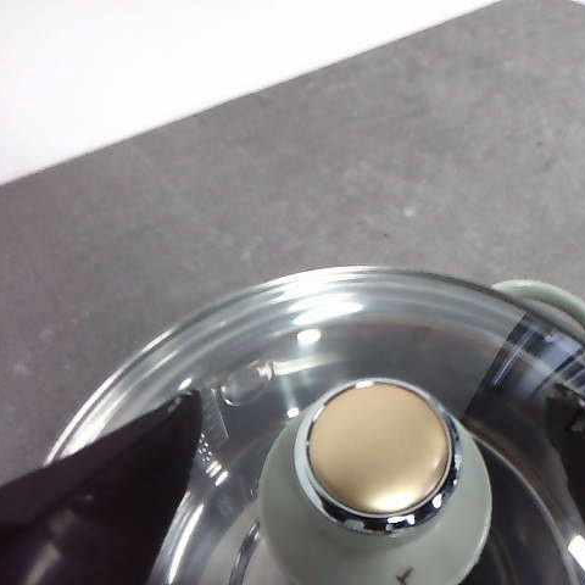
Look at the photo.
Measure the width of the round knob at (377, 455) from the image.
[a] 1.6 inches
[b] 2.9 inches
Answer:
a
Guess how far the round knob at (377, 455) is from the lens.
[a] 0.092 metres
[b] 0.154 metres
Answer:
b
